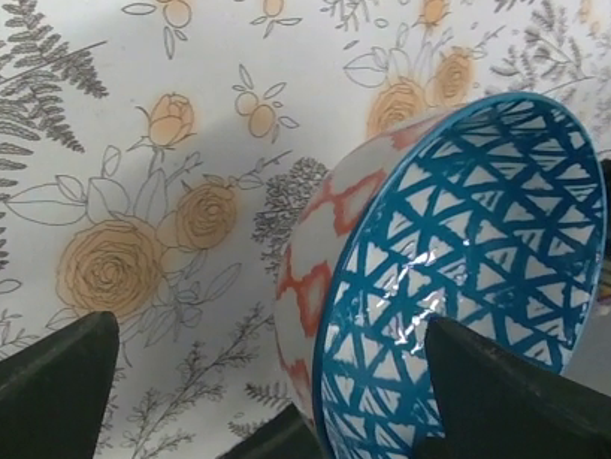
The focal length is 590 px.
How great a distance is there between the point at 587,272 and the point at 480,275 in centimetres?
3.4

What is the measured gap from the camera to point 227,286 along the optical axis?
0.789 feet

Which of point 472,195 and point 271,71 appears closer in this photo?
point 472,195

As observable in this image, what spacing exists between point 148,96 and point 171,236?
0.05m

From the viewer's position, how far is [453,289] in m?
0.21

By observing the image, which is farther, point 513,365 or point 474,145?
point 474,145

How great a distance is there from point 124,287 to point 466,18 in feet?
0.66

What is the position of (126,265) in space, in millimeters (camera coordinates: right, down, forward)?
(-64, 13, 207)

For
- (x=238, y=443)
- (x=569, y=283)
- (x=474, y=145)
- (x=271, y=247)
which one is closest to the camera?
(x=474, y=145)

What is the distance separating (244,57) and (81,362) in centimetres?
13.2

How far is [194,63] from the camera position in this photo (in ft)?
0.66

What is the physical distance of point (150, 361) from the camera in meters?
0.23

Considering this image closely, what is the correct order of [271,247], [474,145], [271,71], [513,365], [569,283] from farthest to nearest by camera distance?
[271,247]
[271,71]
[569,283]
[474,145]
[513,365]

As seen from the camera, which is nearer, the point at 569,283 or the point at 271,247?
the point at 569,283

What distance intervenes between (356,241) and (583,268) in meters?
0.11

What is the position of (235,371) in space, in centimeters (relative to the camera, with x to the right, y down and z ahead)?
(-3.1, 6.3, 25.7)

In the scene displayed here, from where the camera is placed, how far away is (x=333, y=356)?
0.18 meters

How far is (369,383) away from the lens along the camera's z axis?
0.611 feet

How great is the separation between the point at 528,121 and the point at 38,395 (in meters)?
0.14

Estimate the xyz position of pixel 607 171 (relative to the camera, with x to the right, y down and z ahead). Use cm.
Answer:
(21.9, -4.2, 43.7)

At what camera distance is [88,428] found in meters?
0.12

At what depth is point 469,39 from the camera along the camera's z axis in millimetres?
292

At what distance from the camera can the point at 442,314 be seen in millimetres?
208
